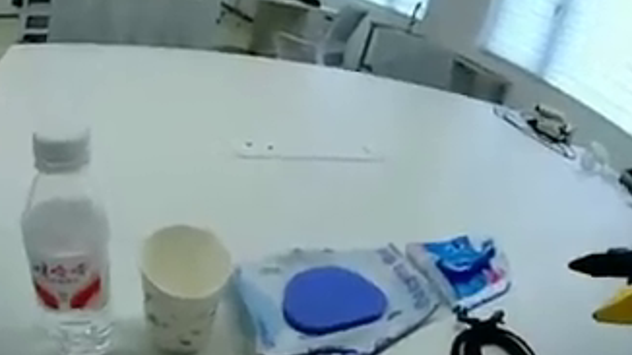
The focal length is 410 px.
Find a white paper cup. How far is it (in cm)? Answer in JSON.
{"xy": [185, 260], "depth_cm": 26.9}
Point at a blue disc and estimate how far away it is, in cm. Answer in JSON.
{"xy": [326, 299], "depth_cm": 36.9}
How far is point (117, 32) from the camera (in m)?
1.00
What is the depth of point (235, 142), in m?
0.62
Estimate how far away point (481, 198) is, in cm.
70.5
